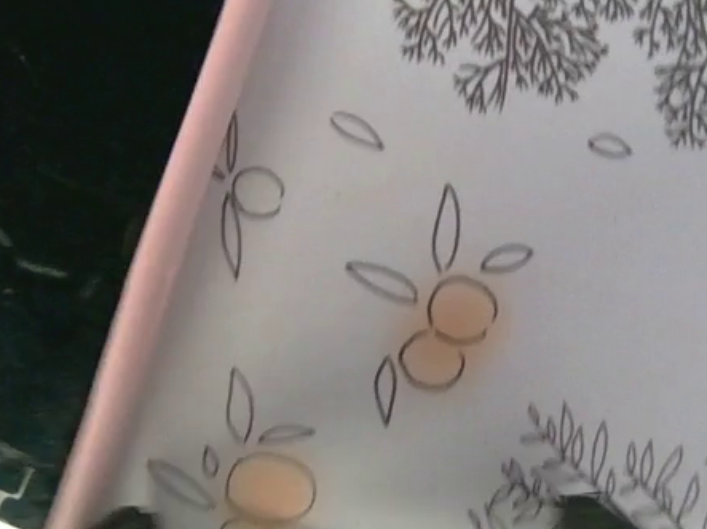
From the lens, the spot at x=533, y=469 is about 0.097m away.
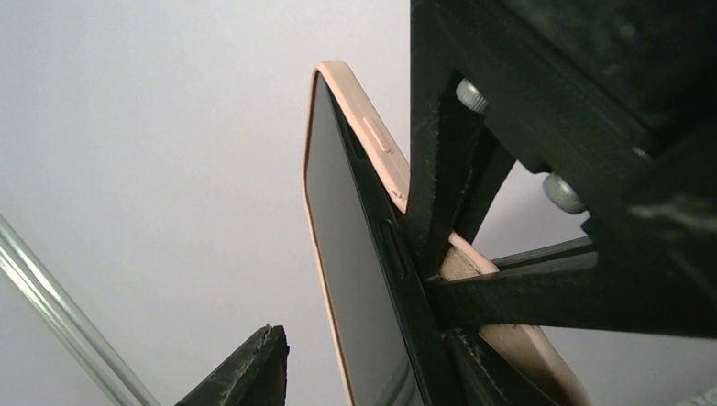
From the lens, the spot at x=433, y=273 is about 0.100m away.
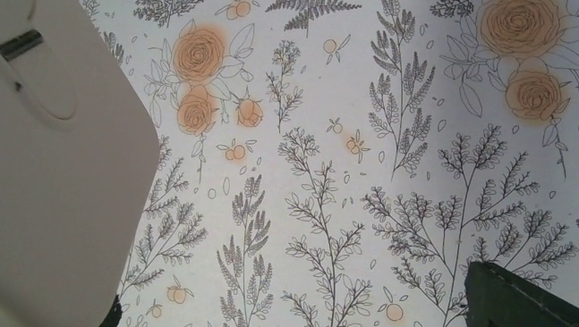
From the lens, the spot at x=120, y=242 is about 0.075m away.
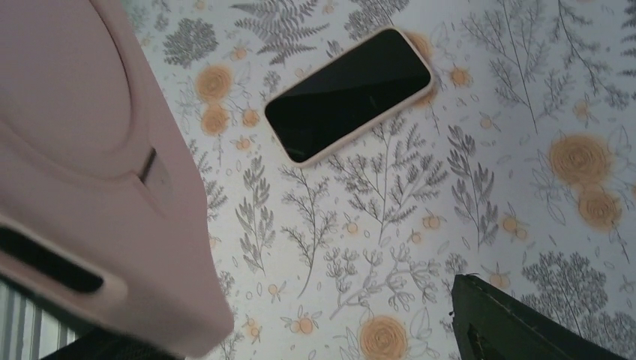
From the lens, the spot at x=507, y=307 is about 0.071m away.
